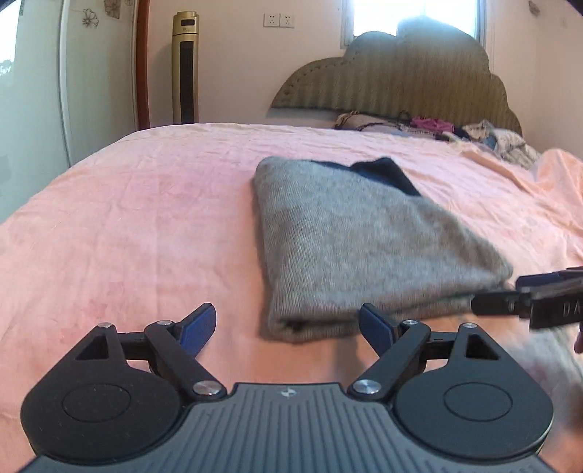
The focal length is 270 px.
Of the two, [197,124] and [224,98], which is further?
[224,98]

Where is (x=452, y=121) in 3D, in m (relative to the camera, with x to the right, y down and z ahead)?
(1.043, -0.771, 1.378)

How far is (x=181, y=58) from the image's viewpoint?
93.3 cm

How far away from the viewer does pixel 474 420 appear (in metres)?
0.04

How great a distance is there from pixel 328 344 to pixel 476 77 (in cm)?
193.2

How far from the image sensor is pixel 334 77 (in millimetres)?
1223

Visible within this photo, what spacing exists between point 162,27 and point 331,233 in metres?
1.51

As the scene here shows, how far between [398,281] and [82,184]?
0.43 m

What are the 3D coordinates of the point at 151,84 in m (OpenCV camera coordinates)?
(-0.709, -0.833, 1.139)

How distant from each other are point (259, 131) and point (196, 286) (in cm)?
52.5

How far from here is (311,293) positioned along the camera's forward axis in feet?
0.51

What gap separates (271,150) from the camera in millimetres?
482

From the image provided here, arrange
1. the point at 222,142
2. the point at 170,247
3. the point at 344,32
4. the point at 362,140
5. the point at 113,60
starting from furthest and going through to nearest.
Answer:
the point at 344,32, the point at 113,60, the point at 362,140, the point at 222,142, the point at 170,247

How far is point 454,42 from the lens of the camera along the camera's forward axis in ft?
3.54

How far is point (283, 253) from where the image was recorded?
0.593 ft

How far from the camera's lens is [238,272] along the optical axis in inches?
8.09

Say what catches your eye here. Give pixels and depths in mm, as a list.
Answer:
- folded grey sweater (357,236): 204 mm
- headboard (401,79): 1237 mm

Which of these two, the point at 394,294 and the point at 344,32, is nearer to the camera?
the point at 394,294
